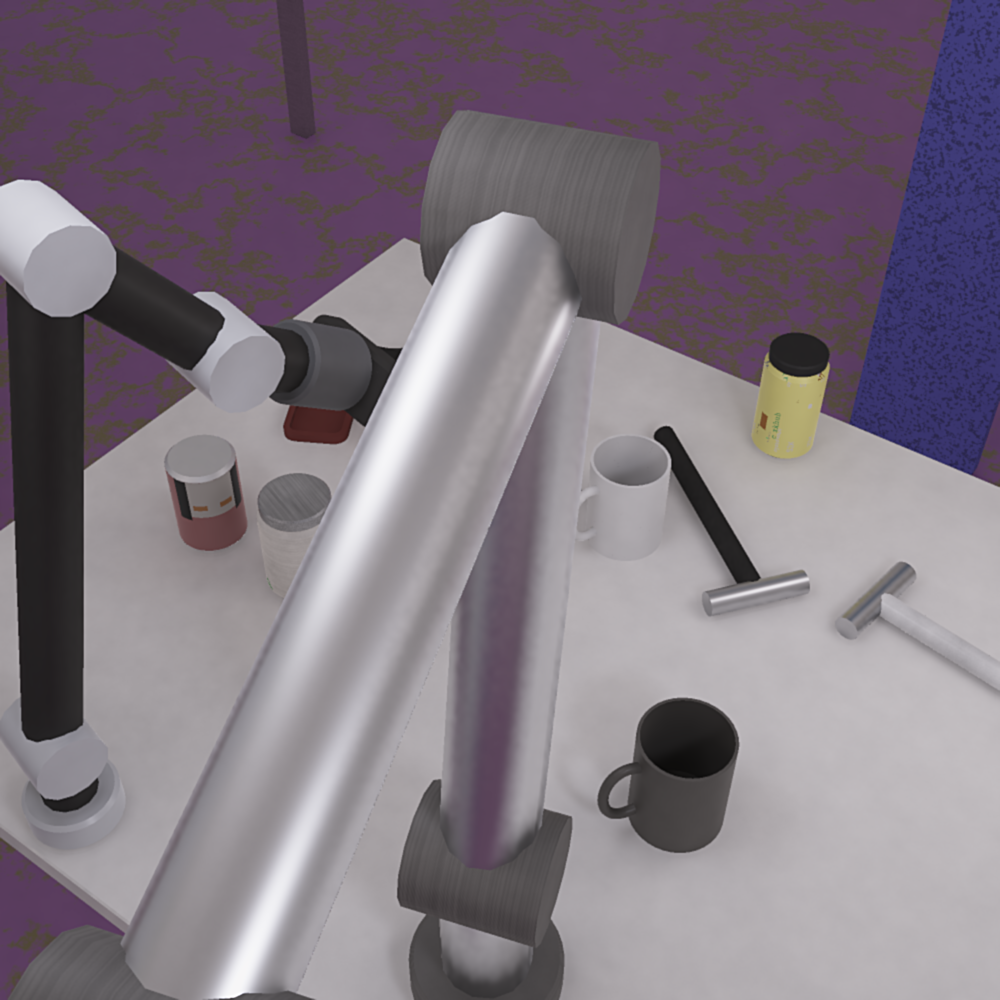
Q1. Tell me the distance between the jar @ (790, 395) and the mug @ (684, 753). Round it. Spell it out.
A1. forty-six centimetres

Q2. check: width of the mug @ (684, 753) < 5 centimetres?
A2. no

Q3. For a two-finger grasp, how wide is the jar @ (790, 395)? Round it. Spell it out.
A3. seven centimetres

